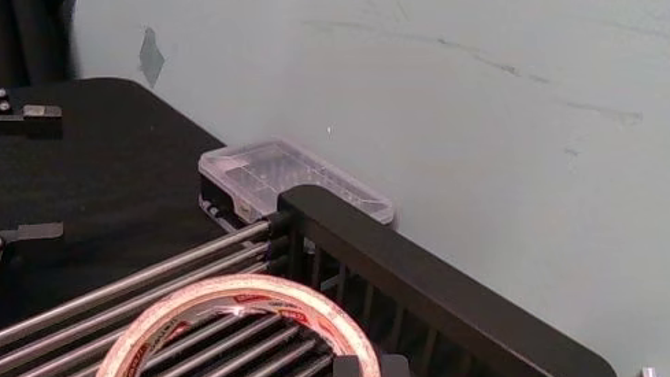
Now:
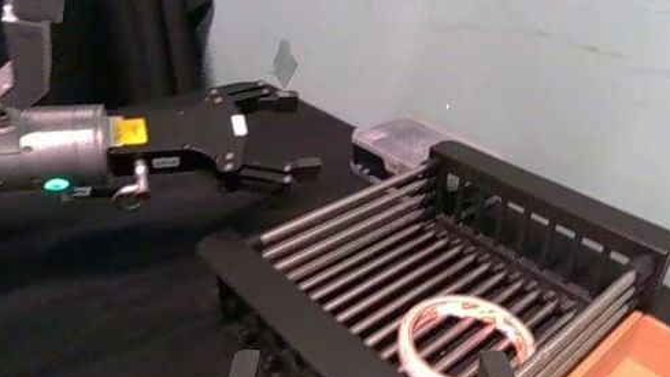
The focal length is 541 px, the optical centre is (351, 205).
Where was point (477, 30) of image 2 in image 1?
[363, 31]
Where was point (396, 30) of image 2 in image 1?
[269, 25]
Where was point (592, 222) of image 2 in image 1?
[491, 340]
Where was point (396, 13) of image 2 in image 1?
[268, 1]
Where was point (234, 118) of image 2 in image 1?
out of view
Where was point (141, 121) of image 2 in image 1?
out of view
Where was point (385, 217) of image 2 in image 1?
hidden
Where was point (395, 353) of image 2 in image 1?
out of view
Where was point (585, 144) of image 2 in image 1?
[496, 199]
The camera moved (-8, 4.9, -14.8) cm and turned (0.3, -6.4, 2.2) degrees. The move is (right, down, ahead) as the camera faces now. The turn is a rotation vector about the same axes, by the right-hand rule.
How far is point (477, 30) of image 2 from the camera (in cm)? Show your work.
Same point in image 1: (363, 31)
Lens distortion: small
Without the rotation = (363, 31) rotated by (-0.3, 6.4, -2.2) degrees = (417, 31)
Parallax in x = 417 − 477 = -60 px
Pixels from centre = 417 − 351 = 66 px
Depth = (focal length × move right − pixels from centre × move ahead) ÷ parallax = (541 × (-8) − 66 × (-14.8)) ÷ (-60) = (-4328 − (-976.8)) ÷ (-60) = -3351.2 ÷ (-60) = 55.9 cm
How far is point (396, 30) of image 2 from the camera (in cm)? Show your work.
Same point in image 1: (269, 25)
Lens distortion: small
Without the rotation = (269, 25) rotated by (-0.3, 6.4, -2.2) degrees = (323, 32)
Parallax in x = 323 − 396 = -73 px
Pixels from centre = 323 − 351 = -28 px
Depth = (focal length × move right − pixels from centre × move ahead) ÷ parallax = (541 × (-8) − (-28) × (-14.8)) ÷ (-73) = (-4328 − 414.4) ÷ (-73) = -4742.4 ÷ (-73) = 65.0 cm
